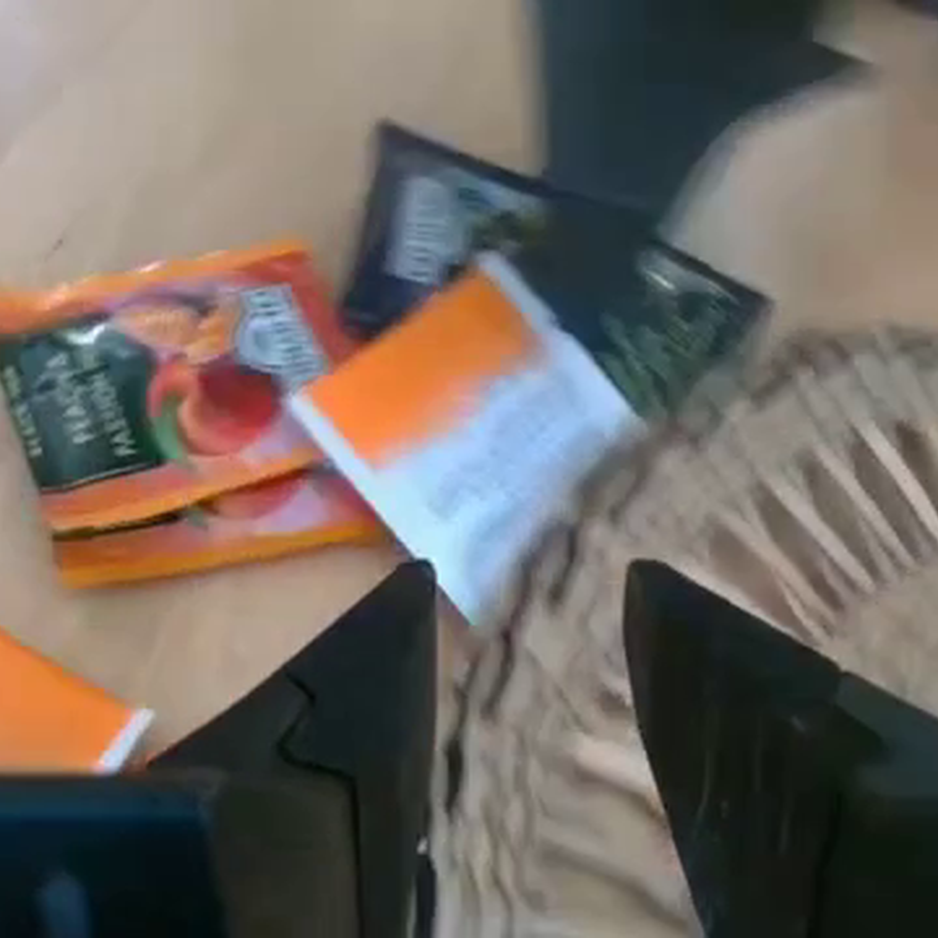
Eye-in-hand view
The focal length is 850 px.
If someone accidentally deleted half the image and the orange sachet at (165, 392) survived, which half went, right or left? right
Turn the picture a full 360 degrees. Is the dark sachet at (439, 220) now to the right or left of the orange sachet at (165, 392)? right
